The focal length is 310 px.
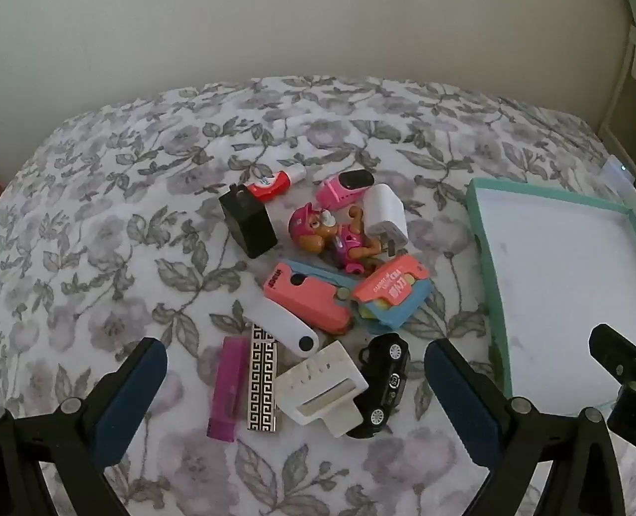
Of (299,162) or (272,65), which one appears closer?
(299,162)

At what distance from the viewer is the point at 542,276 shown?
243 mm

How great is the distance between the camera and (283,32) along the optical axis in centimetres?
44.4

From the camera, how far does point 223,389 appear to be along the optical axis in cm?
20.3

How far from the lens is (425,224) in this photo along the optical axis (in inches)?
11.34

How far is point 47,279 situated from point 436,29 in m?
0.719

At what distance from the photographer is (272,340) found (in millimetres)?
205

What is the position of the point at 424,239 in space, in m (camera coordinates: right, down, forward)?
(0.102, -0.017, 0.278)

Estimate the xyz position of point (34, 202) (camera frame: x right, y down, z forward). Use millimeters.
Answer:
(-508, -99, 365)

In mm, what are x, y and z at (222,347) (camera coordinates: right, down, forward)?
(-73, 70, 222)

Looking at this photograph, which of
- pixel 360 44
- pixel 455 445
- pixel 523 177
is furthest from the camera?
pixel 360 44

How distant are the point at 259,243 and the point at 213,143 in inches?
8.17

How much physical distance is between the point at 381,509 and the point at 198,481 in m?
0.133

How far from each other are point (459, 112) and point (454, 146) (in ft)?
0.358

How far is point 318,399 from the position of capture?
7.17 inches

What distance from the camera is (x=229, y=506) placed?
158mm

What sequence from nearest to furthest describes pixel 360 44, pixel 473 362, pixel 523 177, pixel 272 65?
pixel 473 362, pixel 523 177, pixel 360 44, pixel 272 65

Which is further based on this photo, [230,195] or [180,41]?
[180,41]

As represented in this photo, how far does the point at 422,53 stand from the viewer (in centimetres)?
44.6

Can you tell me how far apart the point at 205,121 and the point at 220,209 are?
8.25 inches

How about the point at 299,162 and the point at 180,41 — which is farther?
the point at 180,41

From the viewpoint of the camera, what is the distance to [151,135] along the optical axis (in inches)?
16.52

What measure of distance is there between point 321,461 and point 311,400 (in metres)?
0.052
